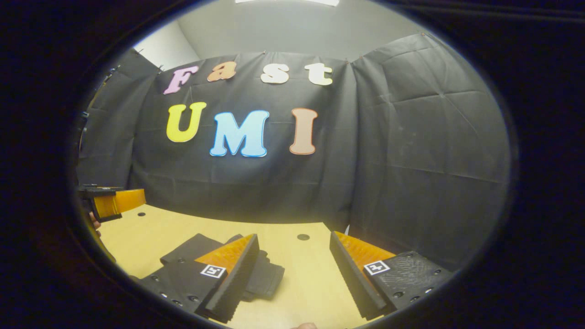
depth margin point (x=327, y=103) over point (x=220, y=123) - 11.6 cm.
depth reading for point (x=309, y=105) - 81.3 cm.
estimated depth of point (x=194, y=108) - 71.1 cm.
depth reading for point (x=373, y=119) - 69.9 cm.
